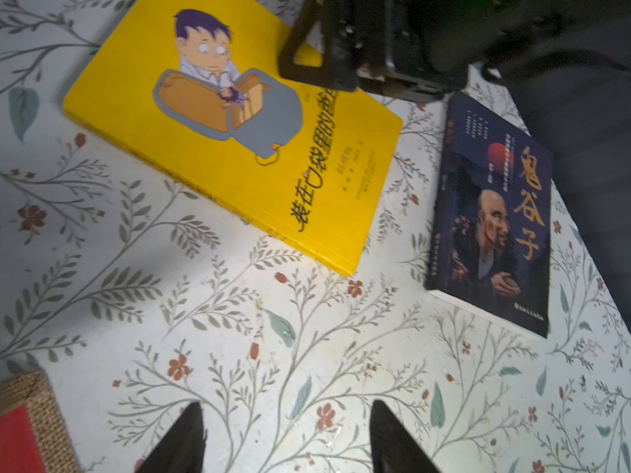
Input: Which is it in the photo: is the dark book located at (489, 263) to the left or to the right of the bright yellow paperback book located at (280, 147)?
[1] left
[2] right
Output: 2
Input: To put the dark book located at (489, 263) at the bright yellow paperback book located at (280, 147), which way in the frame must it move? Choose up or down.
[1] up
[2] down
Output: 1
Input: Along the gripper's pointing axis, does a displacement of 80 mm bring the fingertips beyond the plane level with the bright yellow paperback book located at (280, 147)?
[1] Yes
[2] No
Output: 2
